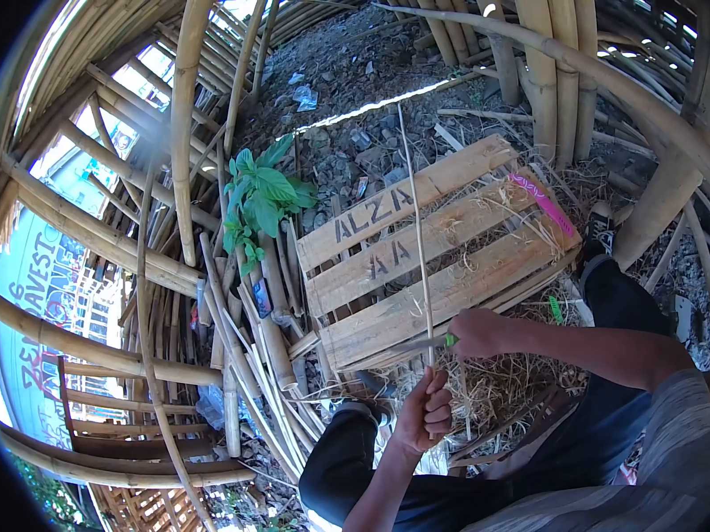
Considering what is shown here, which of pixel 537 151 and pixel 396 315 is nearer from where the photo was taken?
pixel 396 315

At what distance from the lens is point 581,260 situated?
0.566 meters

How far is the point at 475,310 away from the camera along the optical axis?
395 millimetres

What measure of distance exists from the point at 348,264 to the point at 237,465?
121.3 cm

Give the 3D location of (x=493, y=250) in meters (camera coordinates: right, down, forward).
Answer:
(0.269, -0.029, 0.481)

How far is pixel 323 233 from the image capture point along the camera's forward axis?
677 mm

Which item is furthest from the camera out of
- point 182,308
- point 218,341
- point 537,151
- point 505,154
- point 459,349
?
point 182,308

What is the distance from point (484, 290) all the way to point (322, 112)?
1593 mm

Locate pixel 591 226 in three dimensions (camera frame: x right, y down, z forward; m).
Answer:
(0.669, -0.111, 0.555)

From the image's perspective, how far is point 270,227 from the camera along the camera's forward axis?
112.3 cm

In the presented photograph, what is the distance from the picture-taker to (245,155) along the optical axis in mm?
1085

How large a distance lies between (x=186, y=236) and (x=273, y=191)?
44.6 cm

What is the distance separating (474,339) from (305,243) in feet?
1.571

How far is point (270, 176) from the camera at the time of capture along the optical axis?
1026 mm

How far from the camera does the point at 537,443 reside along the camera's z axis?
409mm

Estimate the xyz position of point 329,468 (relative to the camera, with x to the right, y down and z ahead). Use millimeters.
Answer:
(-57, 375, 401)

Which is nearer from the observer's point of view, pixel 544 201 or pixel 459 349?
pixel 459 349

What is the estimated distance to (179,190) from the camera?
788 millimetres

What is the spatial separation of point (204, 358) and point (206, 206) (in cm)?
101.7

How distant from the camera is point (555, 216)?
434 millimetres

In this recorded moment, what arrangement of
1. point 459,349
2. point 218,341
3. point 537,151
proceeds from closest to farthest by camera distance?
point 459,349 → point 537,151 → point 218,341

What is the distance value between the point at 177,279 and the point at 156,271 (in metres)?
0.131
